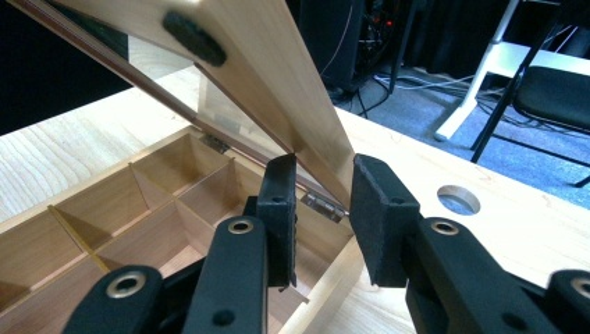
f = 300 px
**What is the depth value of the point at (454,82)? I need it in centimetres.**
around 188.5 cm

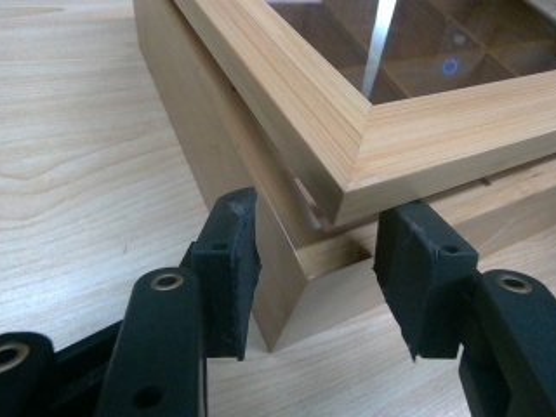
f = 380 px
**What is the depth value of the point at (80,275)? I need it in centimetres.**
around 16.7 cm

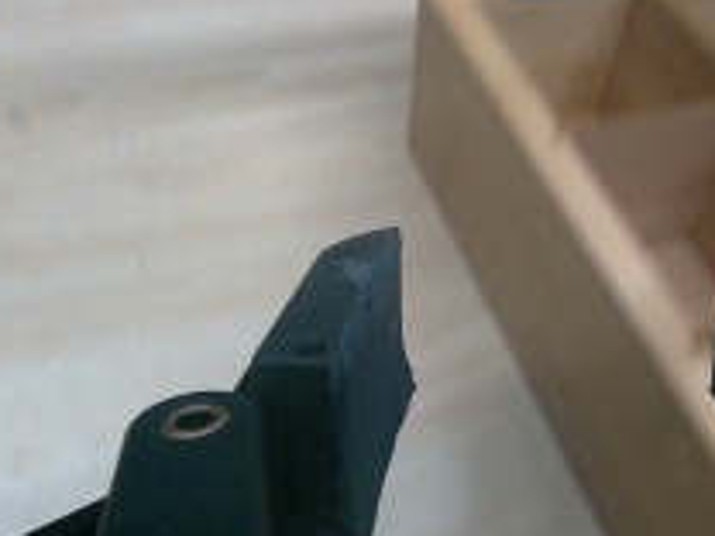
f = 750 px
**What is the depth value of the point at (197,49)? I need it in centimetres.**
around 33.3 cm

